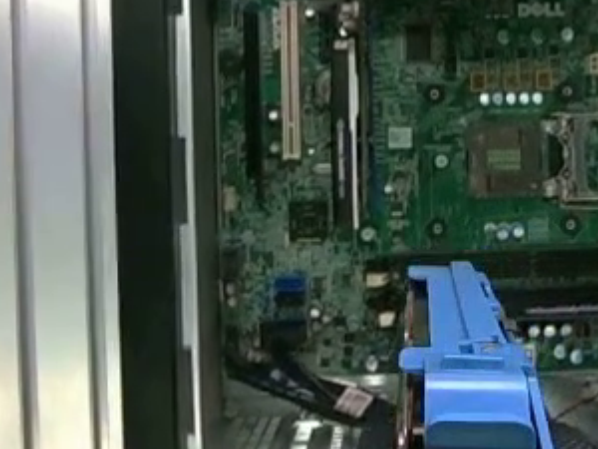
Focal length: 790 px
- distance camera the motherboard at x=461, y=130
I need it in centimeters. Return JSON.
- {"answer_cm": 43.3}
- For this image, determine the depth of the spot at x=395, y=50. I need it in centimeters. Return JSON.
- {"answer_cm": 43.4}
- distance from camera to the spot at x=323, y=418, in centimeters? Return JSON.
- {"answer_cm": 39.7}
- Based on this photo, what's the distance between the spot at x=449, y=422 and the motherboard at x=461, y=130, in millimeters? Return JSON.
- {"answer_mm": 323}
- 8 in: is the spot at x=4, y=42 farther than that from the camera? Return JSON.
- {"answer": true}
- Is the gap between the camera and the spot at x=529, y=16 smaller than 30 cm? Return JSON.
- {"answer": false}
